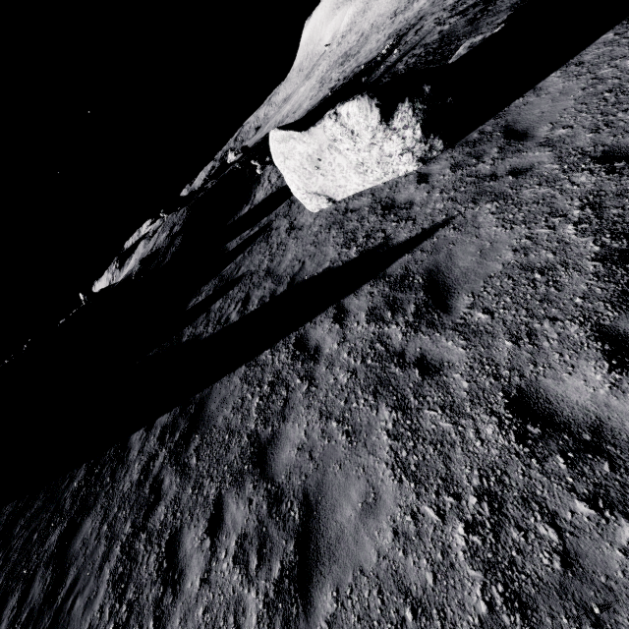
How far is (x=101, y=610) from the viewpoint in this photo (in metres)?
5.38

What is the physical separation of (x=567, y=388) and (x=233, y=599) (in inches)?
188

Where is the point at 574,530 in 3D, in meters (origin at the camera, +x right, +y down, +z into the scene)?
(2.16, 1.80, 2.62)

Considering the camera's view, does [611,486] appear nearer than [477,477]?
Yes

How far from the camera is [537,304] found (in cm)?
396

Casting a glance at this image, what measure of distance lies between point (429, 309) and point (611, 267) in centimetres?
215

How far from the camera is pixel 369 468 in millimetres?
4027

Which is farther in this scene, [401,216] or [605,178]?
[401,216]

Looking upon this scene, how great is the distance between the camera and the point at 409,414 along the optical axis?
413cm

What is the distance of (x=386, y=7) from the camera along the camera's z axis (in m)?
47.0

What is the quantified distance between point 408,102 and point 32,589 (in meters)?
13.6

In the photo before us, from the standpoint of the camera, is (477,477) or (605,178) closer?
(477,477)

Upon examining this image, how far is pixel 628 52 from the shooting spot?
577cm

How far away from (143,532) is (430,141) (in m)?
10.3

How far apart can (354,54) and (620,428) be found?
58947mm

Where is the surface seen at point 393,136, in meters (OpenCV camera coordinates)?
(1.89, -4.26, 7.51)

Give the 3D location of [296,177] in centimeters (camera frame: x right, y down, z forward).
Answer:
(-55, -418, 958)

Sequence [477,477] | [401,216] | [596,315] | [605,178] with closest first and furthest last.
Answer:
[477,477]
[596,315]
[605,178]
[401,216]

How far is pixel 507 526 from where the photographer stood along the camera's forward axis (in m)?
2.89

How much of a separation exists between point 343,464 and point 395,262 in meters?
3.84

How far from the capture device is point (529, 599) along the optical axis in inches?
100

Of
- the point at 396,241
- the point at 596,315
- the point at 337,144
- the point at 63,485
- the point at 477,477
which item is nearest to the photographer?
the point at 477,477

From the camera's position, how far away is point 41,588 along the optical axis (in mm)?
6707
